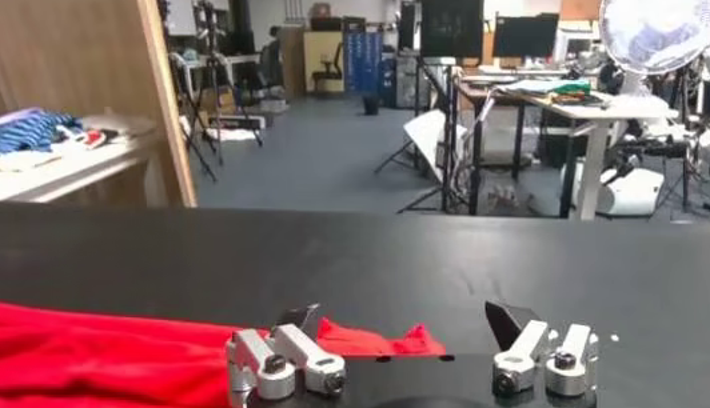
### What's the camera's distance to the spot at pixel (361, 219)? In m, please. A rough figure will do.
~0.6 m

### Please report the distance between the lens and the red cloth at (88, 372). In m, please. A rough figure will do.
~0.3 m

